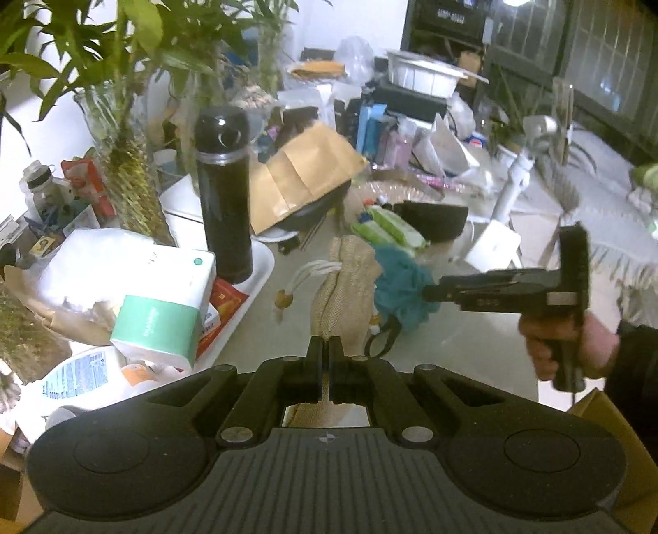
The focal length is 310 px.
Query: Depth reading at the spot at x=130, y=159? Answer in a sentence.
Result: The spot at x=130, y=159 lies at roughly 31.1 centimetres from the camera.
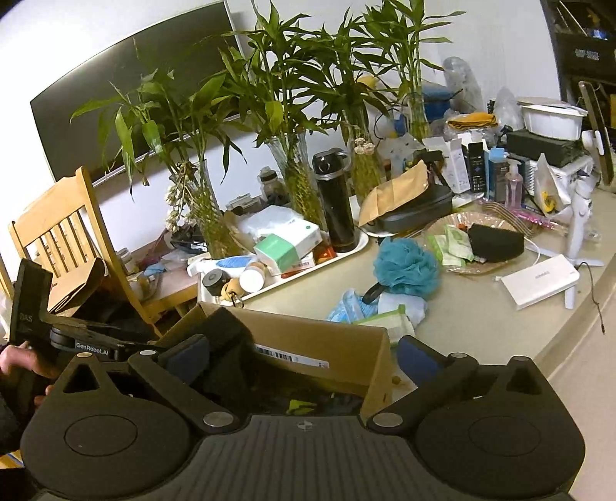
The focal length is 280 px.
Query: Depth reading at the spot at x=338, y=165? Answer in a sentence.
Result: The spot at x=338, y=165 lies at roughly 59.5 centimetres from the camera.
